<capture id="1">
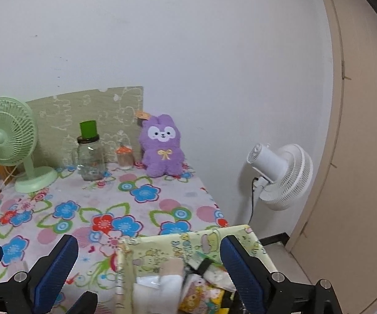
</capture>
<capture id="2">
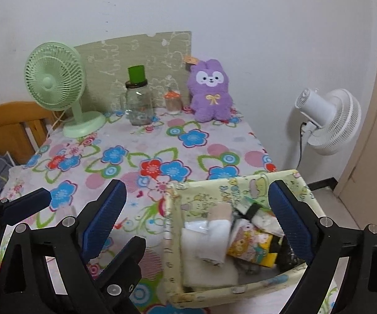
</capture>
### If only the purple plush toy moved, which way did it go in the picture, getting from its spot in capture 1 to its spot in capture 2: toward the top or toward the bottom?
toward the top

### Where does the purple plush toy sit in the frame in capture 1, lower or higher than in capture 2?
lower

